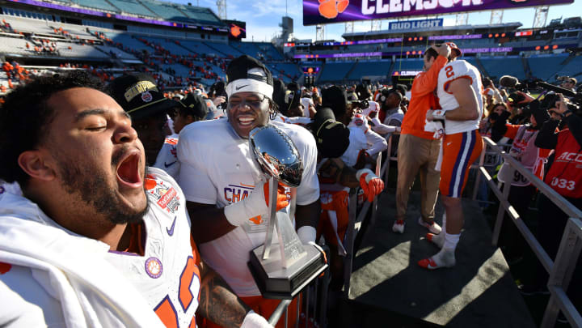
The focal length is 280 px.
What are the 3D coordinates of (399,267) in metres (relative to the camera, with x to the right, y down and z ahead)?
(1.20, 1.14, 3.04)

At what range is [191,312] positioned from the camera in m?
1.11

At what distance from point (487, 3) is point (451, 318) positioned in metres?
42.4

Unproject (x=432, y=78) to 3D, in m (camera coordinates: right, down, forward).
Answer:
(1.65, -0.99, 3.22)

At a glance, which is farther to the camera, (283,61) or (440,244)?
(283,61)

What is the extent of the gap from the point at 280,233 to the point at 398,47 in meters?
51.6

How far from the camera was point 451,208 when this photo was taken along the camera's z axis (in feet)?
9.64

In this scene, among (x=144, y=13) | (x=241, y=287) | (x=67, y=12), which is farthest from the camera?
(x=144, y=13)

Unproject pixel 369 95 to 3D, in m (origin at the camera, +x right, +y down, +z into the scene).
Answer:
(1.76, -1.54, 6.16)

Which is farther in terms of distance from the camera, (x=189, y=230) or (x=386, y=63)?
(x=386, y=63)

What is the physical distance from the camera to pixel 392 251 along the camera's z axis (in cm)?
330

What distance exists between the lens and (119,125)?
97cm

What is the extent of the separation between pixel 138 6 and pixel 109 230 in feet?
173

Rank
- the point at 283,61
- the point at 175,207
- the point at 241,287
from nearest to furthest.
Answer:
the point at 175,207 → the point at 241,287 → the point at 283,61

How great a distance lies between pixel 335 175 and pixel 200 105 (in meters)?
1.76

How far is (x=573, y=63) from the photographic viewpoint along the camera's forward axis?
37344 mm

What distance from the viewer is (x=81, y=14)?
34375mm

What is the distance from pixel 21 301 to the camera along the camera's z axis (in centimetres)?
63

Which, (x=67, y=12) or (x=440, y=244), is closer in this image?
(x=440, y=244)

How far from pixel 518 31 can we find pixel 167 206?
170 feet

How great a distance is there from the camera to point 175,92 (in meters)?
14.0

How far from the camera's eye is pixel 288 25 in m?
58.0

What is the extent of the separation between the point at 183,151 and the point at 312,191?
0.89m
